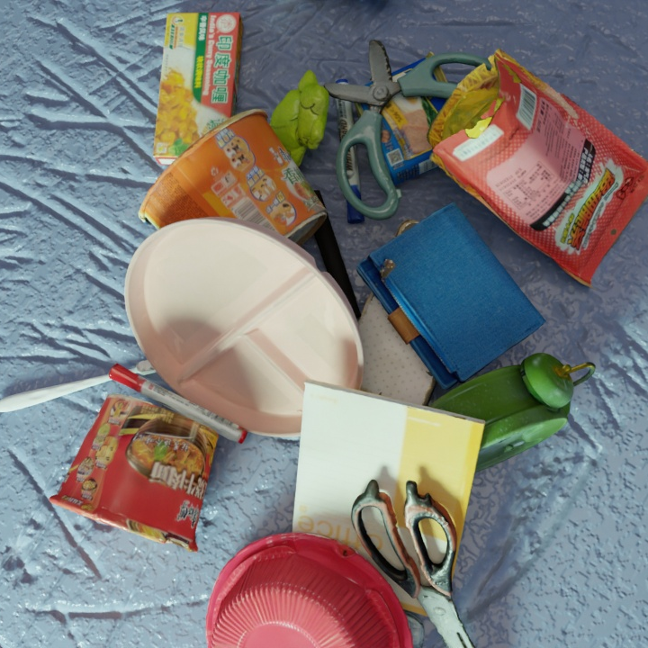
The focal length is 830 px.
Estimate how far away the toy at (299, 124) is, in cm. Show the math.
Opposite edges: (328, 92), (282, 144)
Real size parallel to the image plane ≈ 6.6 cm
Apparent size = √((328 − 282)² + (144 − 92)²) = 69 px
Depth = focal length × real size ÷ apparent size = 830 × 6.6 ÷ 69 = 79.4 cm
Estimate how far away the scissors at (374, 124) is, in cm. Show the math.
Opposite edges: (471, 54), (365, 217)
Real size parallel to the image plane ≈ 17.4 cm
Apparent size = √((471 − 365)² + (217 − 54)²) = 194 px
Depth = focal length × real size ÷ apparent size = 830 × 17.4 ÷ 194 = 74.4 cm
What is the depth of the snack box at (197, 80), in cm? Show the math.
Opposite edges: (184, 12), (168, 165)
Real size parallel to the image plane ≈ 15.7 cm
Apparent size = √((184 − 168)² + (165 − 12)²) = 154 px
Depth = focal length × real size ÷ apparent size = 830 × 15.7 ÷ 154 = 84.6 cm
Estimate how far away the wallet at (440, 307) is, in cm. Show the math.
Opposite edges: (403, 231), (495, 359)
Real size parallel to the image plane ≈ 13.4 cm
Apparent size = √((495 − 403)² + (359 − 231)²) = 158 px
Depth = focal length × real size ÷ apparent size = 830 × 13.4 ÷ 158 = 70.4 cm
